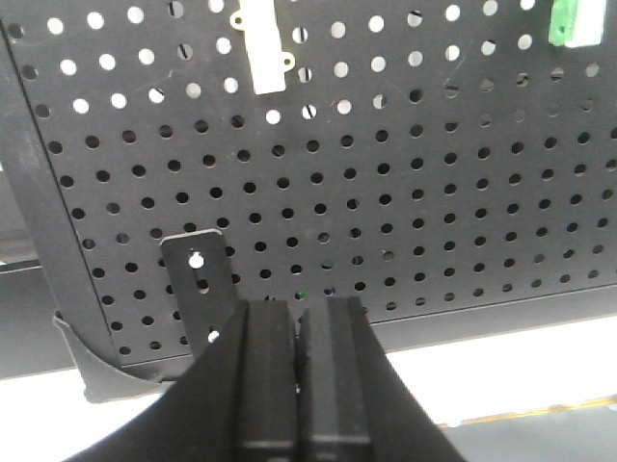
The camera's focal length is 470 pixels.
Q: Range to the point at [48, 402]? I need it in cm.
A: 27.4 cm
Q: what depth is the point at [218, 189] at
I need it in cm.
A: 22.5 cm
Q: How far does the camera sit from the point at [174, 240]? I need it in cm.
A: 22.8 cm
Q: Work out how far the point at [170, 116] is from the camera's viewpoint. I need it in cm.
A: 20.5 cm
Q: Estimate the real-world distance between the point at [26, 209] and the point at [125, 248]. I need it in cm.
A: 4.6 cm
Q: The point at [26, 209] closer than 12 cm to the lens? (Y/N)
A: N
